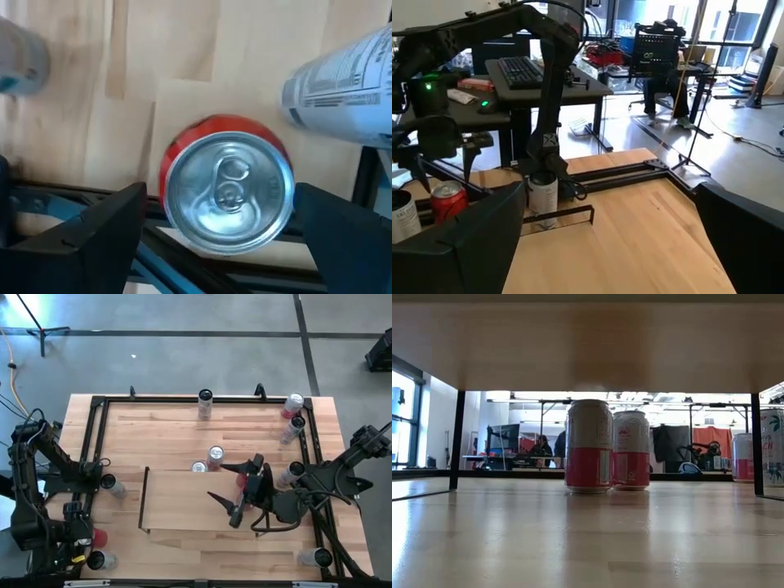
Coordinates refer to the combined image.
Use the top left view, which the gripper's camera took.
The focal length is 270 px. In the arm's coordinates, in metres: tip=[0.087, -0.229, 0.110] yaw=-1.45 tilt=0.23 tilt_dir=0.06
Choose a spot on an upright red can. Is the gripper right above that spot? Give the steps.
Upright red can: at (227, 192)
Going straight down, the gripper lands at: (221, 188)
Error right in the picture ≈ 0.002 m
Error up in the picture ≈ -0.001 m
Picture right, in the arm's axes = (cos(yaw), sin(yaw)) = (cos(-1.45), sin(-1.45)) = (0.121, -0.993)
Picture up, in the arm's axes = (-sin(yaw), cos(yaw)) = (0.993, 0.121)
Move = error right * picture right + error up * picture up = 0.002 * (0.121, -0.993) + (-0.001) * (0.993, 0.121) = (-0.001, -0.002) m
New position = tip + move = (0.087, -0.229) + (-0.001, -0.002) = (0.086, -0.231) m
Distance to move = sqrt((-0.001)^2 + (-0.002)^2) = 0.002 m
Lined up (within 0.02 m)? 0.002 < 0.02, so yes
